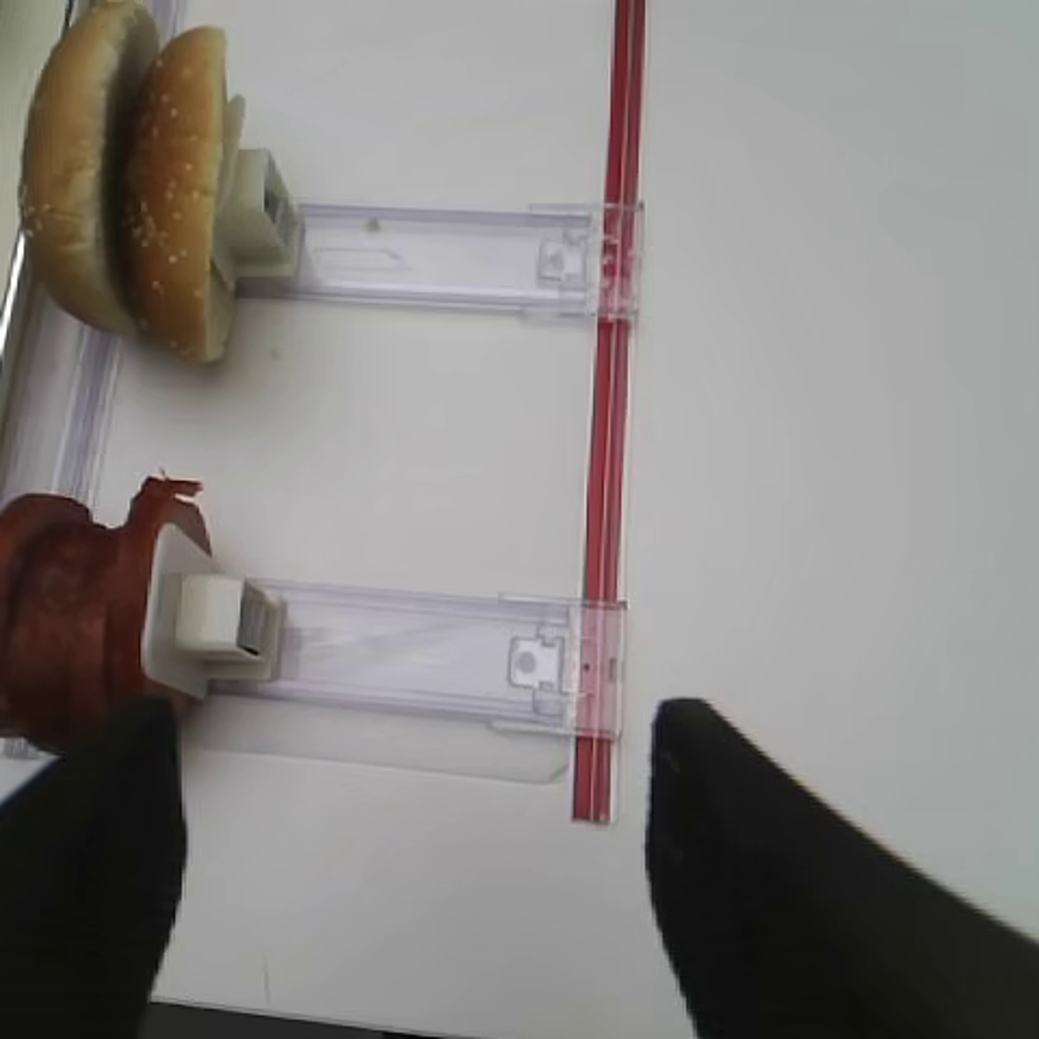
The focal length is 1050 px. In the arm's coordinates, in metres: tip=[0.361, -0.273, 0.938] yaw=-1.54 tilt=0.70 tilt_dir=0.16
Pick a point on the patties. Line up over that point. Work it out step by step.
Patties: pixel (53, 615)
Where the gripper would land: (483, 808)
Gap right in the image ≈ -0.103 m
Gap up in the image ≈ 0.044 m
Image right, in the arm's axes = (cos(yaw), sin(yaw)) = (cos(-1.54), sin(-1.54)) = (0.031, -1.000)
Image up, in the arm's axes = (-sin(yaw), cos(yaw)) = (1.000, 0.031)
Move = gap right × image right + gap up × image up = -0.103 × (0.031, -1.000) + 0.044 × (1.000, 0.031) = (0.041, 0.104) m
Target = tip + move = (0.361, -0.273) + (0.041, 0.104) = (0.402, -0.169) m
Distance to move = √(0.041² + 0.104²) = 0.112 m
Lined up before the move (within 0.02 m)? 0.112 ≥ 0.02, so no
